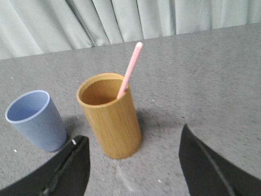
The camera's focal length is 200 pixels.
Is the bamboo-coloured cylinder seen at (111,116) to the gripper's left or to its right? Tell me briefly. Should be left.
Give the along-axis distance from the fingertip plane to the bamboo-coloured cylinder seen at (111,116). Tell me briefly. It's 16.0 cm.
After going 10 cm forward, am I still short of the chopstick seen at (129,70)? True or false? true
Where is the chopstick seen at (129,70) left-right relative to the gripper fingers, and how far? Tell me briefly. Roughly 0.3 cm left for the chopstick seen at (129,70).
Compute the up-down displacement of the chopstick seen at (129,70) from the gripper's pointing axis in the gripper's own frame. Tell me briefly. Target offset 0.7 cm up.
